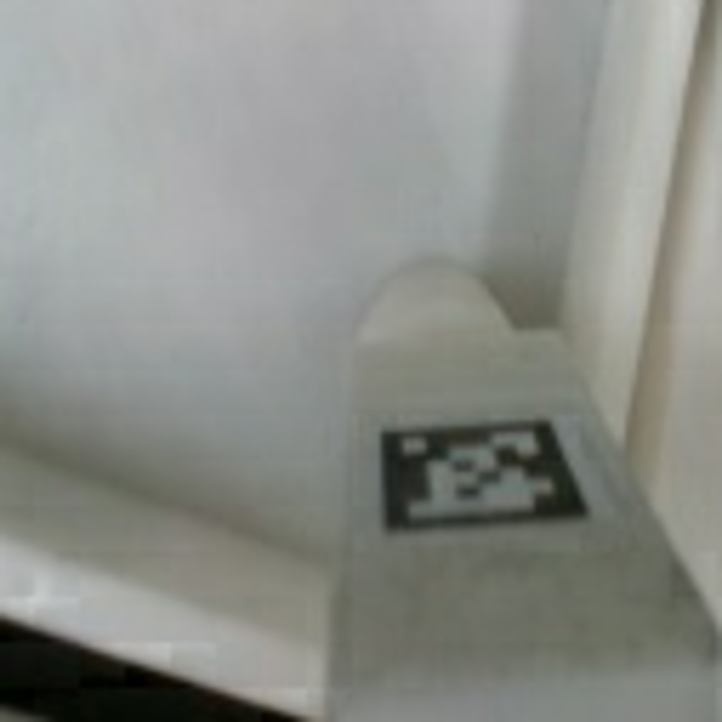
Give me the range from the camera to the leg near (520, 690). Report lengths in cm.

6.2

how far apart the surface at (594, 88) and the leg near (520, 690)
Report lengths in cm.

10.6

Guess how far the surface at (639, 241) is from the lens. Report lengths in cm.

13.3

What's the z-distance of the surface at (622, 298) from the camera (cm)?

13.4

